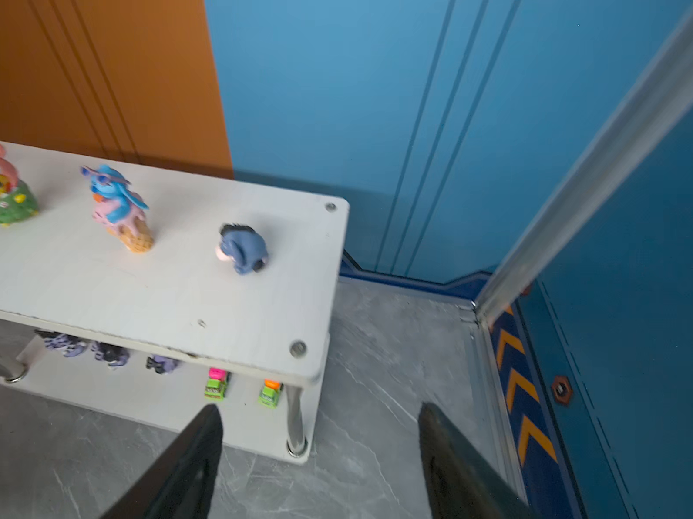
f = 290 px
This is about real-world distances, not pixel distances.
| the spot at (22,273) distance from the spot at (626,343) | 26.1 inches |
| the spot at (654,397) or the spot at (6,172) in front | The spot at (6,172) |
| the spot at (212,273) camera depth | 9.8 inches |
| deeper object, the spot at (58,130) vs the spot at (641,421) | The spot at (58,130) |
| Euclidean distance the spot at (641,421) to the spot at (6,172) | 27.9 inches |
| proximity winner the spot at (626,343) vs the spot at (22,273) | The spot at (22,273) |
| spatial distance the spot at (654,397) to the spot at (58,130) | 39.9 inches |
